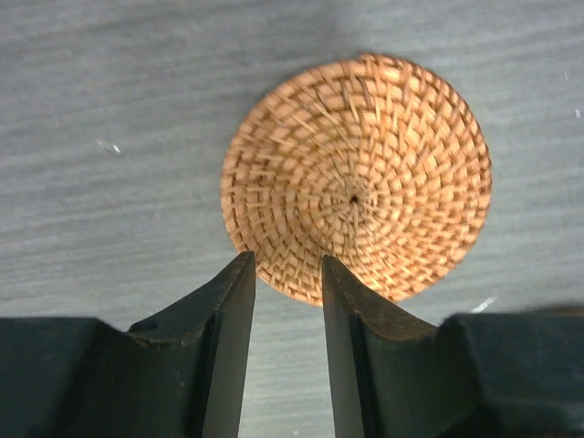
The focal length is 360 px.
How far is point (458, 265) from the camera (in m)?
0.160
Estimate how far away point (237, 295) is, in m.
0.102
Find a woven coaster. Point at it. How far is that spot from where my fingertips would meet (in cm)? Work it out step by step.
Where the fingertips would meet: pixel (287, 261), depth: about 14.9 cm
Woven coaster: pixel (358, 164), depth: about 13.8 cm
Ahead = object depth - fingertip depth = 13.8 - 14.9 = -1.1 cm
Right of the fingertips: about 2.7 cm
Down from the fingertips: about -3.8 cm
Distance = sqrt(ahead^2 + right^2 + down^2) = sqrt((-1.1)^2 + 2.7^2 + (-3.8)^2) = 4.8 cm
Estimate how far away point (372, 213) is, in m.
0.146
